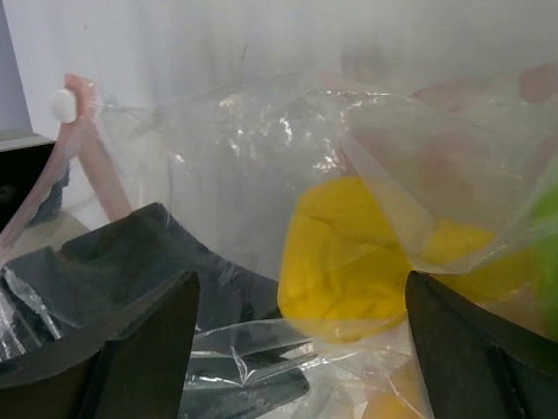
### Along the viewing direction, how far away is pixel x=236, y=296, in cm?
approximately 22.4 cm

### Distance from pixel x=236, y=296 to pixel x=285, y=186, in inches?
approximately 2.5 in

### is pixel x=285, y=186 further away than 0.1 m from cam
yes

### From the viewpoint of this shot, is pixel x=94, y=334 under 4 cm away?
no

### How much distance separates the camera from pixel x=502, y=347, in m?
approximately 0.080 m

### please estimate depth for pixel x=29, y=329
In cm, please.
approximately 18.1 cm

